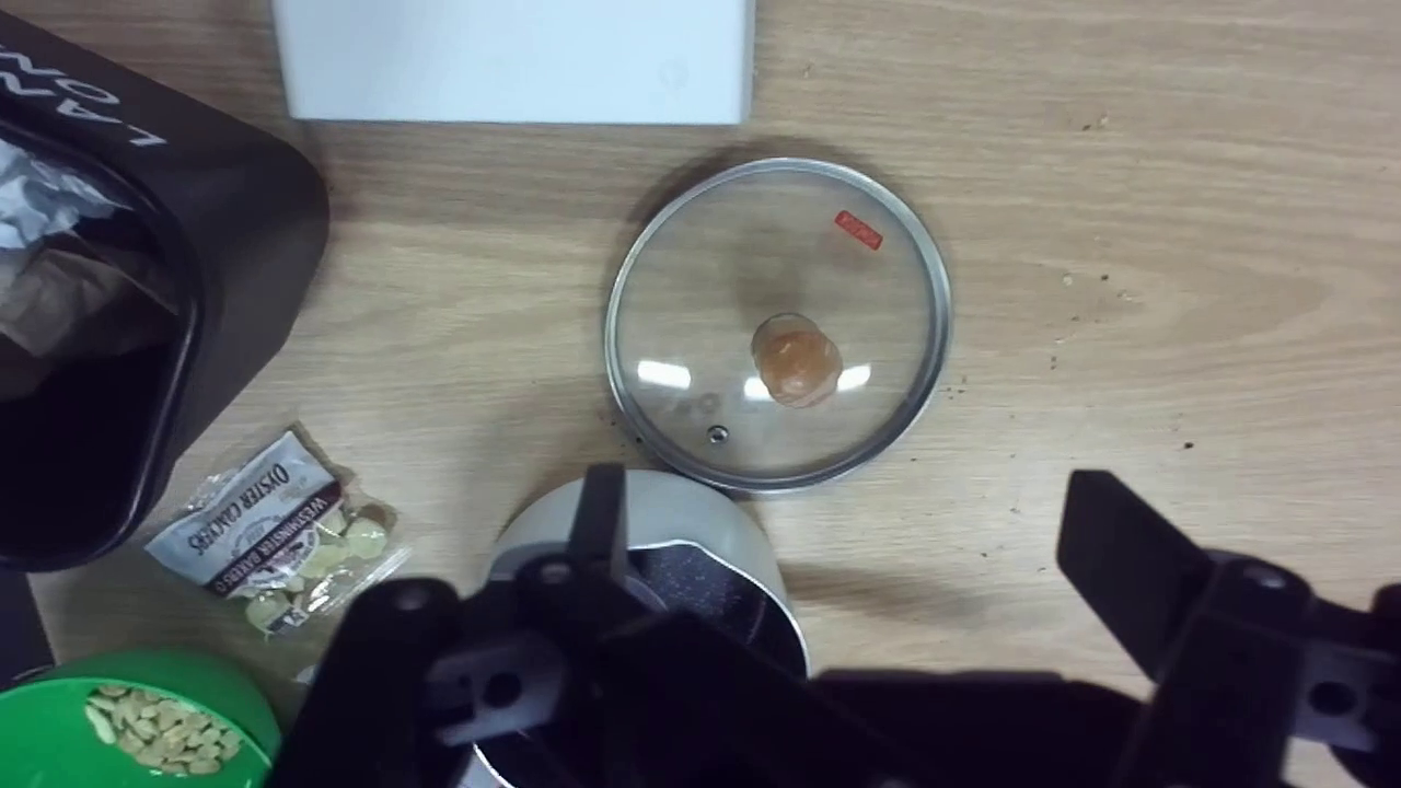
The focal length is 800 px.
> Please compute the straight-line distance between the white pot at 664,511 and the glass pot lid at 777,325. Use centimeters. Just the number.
10.0
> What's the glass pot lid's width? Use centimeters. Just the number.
17.2
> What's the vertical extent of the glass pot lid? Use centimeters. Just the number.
7.0
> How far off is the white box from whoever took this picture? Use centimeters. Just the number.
29.5
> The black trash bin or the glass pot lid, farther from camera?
glass pot lid
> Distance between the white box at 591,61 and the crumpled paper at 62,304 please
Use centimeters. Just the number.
19.3
